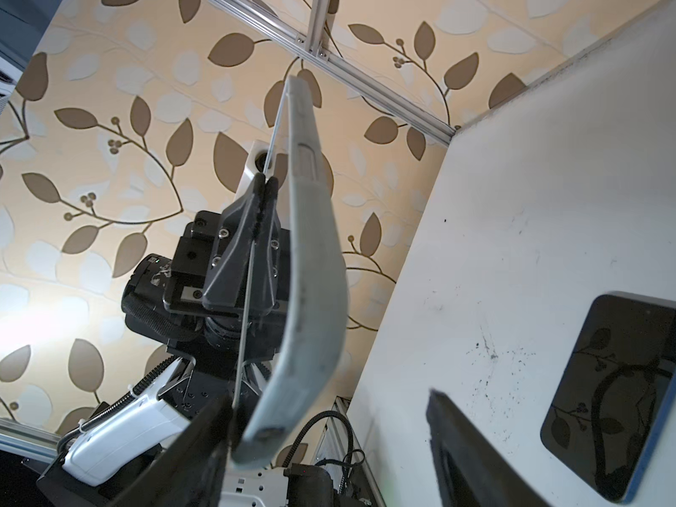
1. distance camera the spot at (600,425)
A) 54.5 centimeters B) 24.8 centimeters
B
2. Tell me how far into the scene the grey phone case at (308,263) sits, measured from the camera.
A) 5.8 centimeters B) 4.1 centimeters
A
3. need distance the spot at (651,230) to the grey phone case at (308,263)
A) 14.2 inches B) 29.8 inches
A
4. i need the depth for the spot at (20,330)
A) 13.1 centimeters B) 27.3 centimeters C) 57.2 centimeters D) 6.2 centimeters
C
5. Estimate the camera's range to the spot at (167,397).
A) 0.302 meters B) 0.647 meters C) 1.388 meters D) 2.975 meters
A
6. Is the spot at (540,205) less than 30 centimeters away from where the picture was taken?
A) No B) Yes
A
